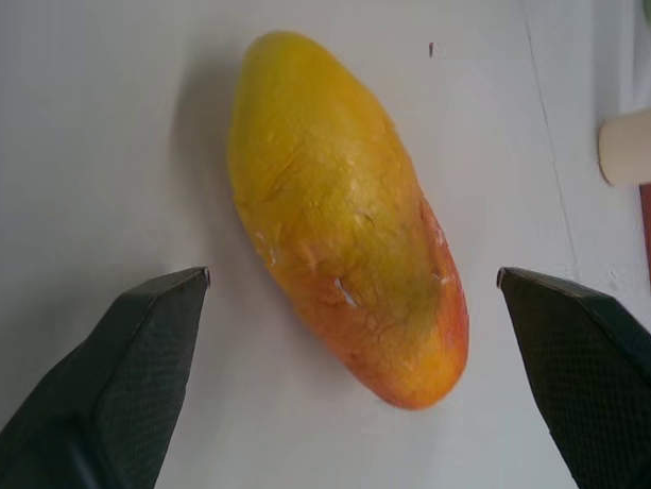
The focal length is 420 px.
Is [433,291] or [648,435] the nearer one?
[648,435]

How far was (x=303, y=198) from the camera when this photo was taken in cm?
9.0

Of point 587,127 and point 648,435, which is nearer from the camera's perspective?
point 648,435

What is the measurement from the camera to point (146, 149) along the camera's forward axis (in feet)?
0.354

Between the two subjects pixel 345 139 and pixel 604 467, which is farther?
pixel 345 139

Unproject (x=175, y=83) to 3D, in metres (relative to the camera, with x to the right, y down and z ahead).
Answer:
(-0.041, -0.044, 0.114)

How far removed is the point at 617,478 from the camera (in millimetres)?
63

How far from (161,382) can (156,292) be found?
16 mm

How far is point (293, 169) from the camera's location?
0.294 ft

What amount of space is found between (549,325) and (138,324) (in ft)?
0.244

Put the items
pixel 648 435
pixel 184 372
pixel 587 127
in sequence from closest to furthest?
pixel 648 435
pixel 184 372
pixel 587 127

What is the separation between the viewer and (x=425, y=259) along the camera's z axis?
10.4cm

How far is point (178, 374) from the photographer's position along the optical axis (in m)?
0.082

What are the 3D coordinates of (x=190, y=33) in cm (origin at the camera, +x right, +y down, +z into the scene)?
(-3.8, -6.0, 11.8)

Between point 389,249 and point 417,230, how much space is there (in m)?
0.011

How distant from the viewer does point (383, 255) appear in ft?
0.312

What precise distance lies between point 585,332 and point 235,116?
8.2cm

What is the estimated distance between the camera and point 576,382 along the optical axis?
2.82 inches

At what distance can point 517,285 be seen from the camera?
92mm

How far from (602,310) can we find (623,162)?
32.0 centimetres

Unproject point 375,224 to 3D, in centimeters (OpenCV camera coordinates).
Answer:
(1.1, -0.4, 9.3)

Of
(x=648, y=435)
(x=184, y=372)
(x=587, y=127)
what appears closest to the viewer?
(x=648, y=435)

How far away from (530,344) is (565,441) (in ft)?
0.064
